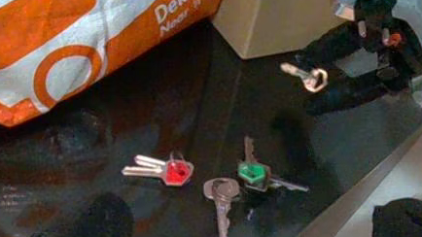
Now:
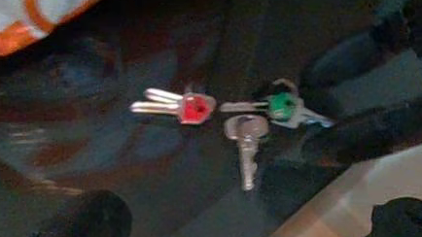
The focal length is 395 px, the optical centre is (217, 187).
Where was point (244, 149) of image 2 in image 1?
[219, 207]
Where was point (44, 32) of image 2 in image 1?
[47, 107]
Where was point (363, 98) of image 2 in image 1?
[319, 166]
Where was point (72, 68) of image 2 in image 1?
[68, 138]
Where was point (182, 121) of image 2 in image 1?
[165, 183]
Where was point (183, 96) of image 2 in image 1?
[166, 162]
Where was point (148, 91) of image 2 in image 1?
[136, 157]
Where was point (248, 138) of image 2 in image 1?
[223, 198]
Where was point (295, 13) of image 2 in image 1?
[260, 95]
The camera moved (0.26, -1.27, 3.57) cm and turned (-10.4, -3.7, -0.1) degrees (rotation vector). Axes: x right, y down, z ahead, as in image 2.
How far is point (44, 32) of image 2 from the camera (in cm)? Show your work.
Match in image 1: (47, 107)
Lens distortion: small
Without the rotation = (47, 107) rotated by (10.4, 3.7, 0.1) degrees = (68, 32)
Parallax in x = 68 − 44 = 24 px
Pixels from centre = 68 − 217 = -149 px
Depth = (focal length × move right − pixels from centre × move ahead) ÷ parallax = (395 × 0.26 − (-149) × 3.57) ÷ 24 = (102.7 − (-531.93)) ÷ 24 = 634.63 ÷ 24 = 26.4 cm
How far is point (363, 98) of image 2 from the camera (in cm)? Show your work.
Match in image 1: (319, 166)
Lens distortion: small
Without the rotation = (319, 166) rotated by (10.4, 3.7, 0.1) degrees = (350, 92)
Parallax in x = 350 − 363 = -13 px
Pixels from centre = 350 − 217 = 133 px
Depth = (focal length × move right − pixels from centre × move ahead) ÷ parallax = (395 × 0.26 − 133 × 3.57) ÷ (-13) = (102.7 − 474.81) ÷ (-13) = -372.11 ÷ (-13) = 28.6 cm
